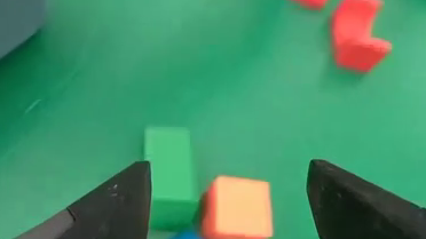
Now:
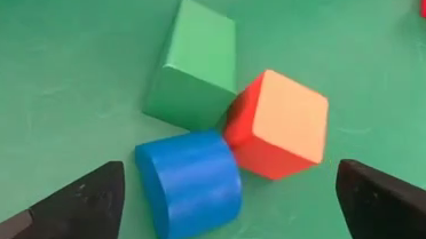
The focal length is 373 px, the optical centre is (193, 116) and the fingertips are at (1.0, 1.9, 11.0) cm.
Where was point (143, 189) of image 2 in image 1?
out of view
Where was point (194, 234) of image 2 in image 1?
out of view
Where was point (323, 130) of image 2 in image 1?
[269, 210]
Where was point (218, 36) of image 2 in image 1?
[178, 153]
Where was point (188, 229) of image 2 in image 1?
out of view
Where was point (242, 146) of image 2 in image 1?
[214, 238]
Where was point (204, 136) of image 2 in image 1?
out of view
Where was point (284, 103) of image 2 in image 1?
[235, 200]
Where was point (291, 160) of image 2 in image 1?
out of view
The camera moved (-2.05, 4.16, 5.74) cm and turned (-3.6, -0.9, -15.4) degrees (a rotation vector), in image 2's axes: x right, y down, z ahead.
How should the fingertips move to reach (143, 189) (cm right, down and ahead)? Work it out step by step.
Match in image 1: out of view, so can't triangulate
Estimated depth ≈ 14.6 cm
Right of the camera = (x - centre x) * depth / focal length = (143 - 193) * 14.6 / 373 = -2.0 cm
Down from the camera = (y - centre y) * depth / focal length = (189 - 116) * 14.6 / 373 = 2.9 cm
From the fingertips = (right, down, depth) - fingertips = (-2.0, 2.9, 14.6) - (1.0, 1.9, 11.0) = (-3.0, 1.0, 3.6) cm
Between the fingers? no
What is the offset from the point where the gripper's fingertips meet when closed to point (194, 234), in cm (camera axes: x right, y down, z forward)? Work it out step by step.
Match in image 1: out of view, so can't triangulate
Estimated depth ≈ 13.4 cm
Right of the camera = (x - centre x) * depth / focal length = (194 - 193) * 13.4 / 373 = 0.0 cm
Down from the camera = (y - centre y) * depth / focal length = (234 - 116) * 13.4 / 373 = 4.2 cm
From the fingertips = (right, down, depth) - fingertips = (0.0, 4.2, 13.4) - (1.0, 1.9, 11.0) = (-1.0, 2.3, 2.4) cm
Between the fingers? no
